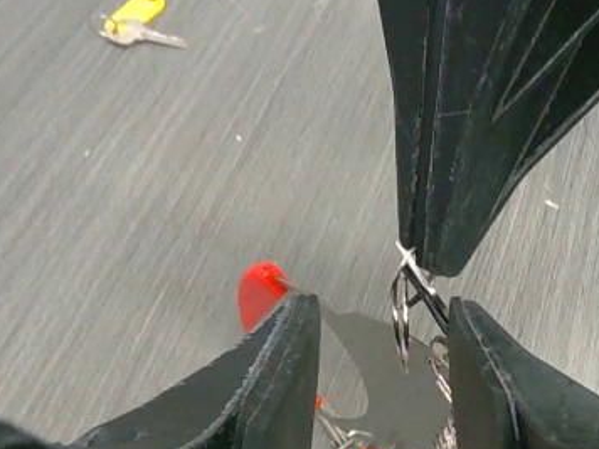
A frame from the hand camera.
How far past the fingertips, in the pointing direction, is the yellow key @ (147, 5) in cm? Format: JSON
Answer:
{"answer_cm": 33.3}
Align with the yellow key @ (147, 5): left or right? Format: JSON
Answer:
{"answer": "left"}
